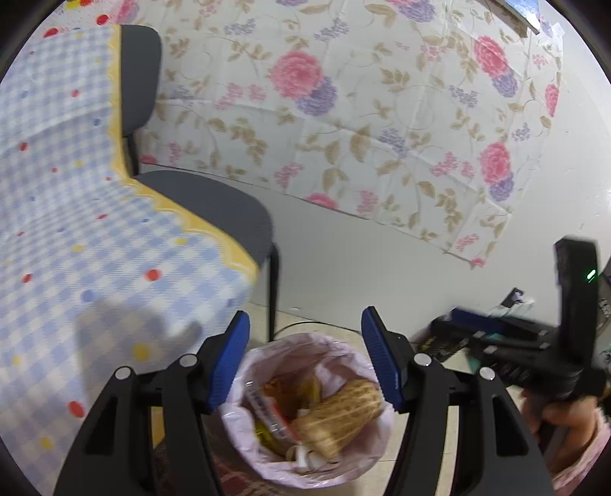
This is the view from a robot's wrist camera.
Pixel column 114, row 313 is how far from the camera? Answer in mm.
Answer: Estimated at 145 millimetres.
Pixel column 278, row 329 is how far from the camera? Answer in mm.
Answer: Estimated at 734 millimetres.
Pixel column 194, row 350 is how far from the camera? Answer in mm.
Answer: Estimated at 177 millimetres.
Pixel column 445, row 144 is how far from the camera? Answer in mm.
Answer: Estimated at 405 millimetres.
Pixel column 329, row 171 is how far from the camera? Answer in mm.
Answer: Estimated at 491 millimetres.
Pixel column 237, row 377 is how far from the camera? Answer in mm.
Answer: Estimated at 312 millimetres.
